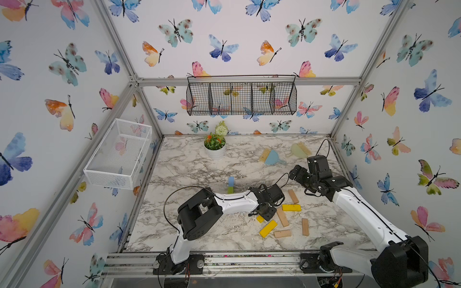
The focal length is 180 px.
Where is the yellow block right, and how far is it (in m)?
(285, 207), 0.910 m
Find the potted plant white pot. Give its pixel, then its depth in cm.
(215, 143), 97.9 cm
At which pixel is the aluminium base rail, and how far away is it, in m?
(225, 262), 0.762 m
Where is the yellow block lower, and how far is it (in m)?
(268, 228), 0.844 m
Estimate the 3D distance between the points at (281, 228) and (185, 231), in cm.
52.0
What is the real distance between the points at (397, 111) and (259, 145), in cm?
69.1
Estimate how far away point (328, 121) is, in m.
1.177
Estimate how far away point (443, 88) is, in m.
0.587
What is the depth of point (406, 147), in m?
0.718
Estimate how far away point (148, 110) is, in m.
1.081
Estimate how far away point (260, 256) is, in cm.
78.2
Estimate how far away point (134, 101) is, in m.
0.993
